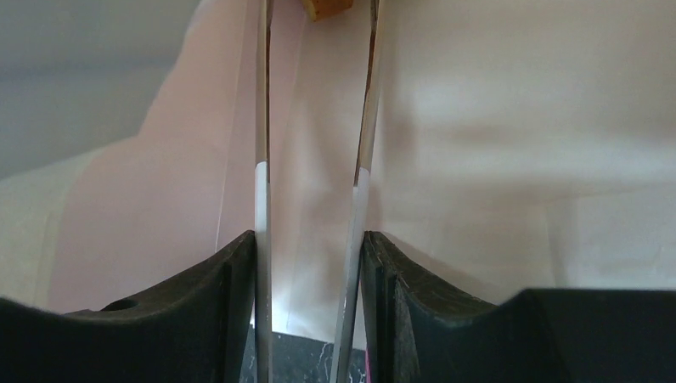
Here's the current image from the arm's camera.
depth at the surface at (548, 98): 16.7 centimeters.
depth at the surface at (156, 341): 6.0 centimeters.
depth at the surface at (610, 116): 15.3 centimeters.
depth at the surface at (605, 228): 16.2 centimeters.
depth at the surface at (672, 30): 14.4 centimeters.
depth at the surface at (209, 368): 8.6 centimeters.
